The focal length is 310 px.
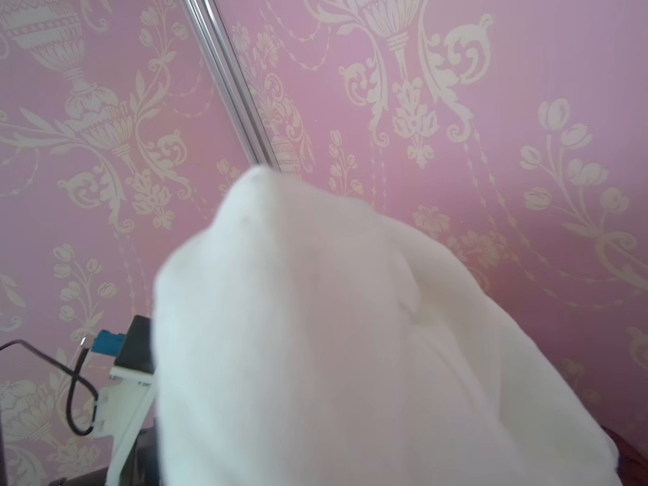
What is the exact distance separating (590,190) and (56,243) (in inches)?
24.27

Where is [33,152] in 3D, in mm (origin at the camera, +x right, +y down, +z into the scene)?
(-377, -110, 391)

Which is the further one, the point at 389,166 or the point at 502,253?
the point at 389,166

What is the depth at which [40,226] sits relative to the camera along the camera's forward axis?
1.345ft

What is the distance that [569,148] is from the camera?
0.26 metres

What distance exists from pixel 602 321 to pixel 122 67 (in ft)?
2.16

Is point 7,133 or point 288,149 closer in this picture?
point 7,133

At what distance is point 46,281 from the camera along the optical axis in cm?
42.4

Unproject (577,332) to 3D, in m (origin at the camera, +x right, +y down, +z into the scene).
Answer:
(0.271, 0.089, 0.342)

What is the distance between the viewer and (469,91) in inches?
11.25

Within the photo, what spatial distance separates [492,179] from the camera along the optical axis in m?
0.32

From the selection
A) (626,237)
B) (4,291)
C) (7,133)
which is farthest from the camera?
(4,291)

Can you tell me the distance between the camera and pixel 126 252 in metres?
0.48

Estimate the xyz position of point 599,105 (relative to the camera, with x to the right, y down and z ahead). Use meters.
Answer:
(0.204, -0.096, 0.228)

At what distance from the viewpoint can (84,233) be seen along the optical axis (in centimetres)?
44.2

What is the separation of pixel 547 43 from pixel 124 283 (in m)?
0.58

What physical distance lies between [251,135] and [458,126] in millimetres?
371

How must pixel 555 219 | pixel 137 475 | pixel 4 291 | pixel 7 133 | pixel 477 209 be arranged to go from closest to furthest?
pixel 137 475, pixel 555 219, pixel 477 209, pixel 7 133, pixel 4 291

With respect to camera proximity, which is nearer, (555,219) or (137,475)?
(137,475)

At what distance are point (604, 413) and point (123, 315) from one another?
2.155 feet

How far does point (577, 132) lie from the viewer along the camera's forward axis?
24.6 cm

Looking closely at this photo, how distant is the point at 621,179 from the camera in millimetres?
243

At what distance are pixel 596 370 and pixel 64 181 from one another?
0.69 m
